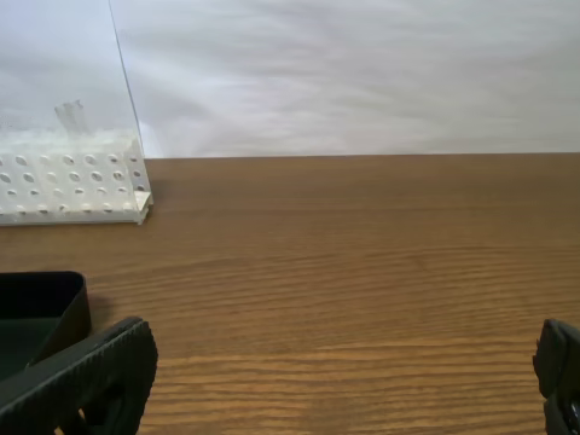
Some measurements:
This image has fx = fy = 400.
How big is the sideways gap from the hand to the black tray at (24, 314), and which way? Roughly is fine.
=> left by 27 cm
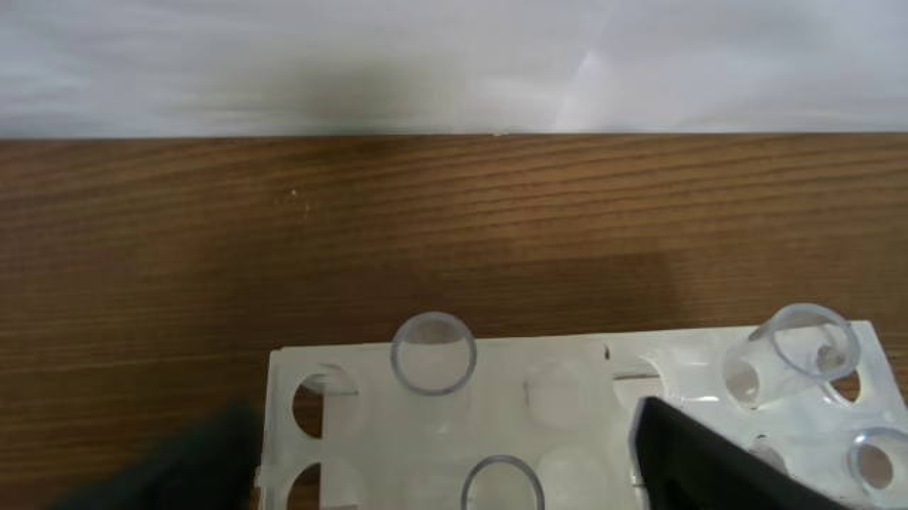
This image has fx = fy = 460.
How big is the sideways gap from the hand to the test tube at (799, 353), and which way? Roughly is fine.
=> right by 9 cm
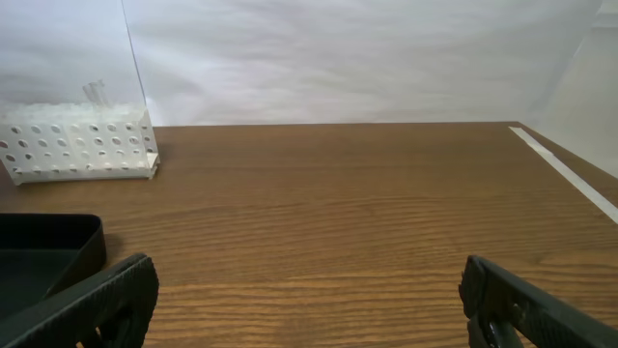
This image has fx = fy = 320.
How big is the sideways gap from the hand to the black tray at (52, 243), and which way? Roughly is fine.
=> left by 27 cm
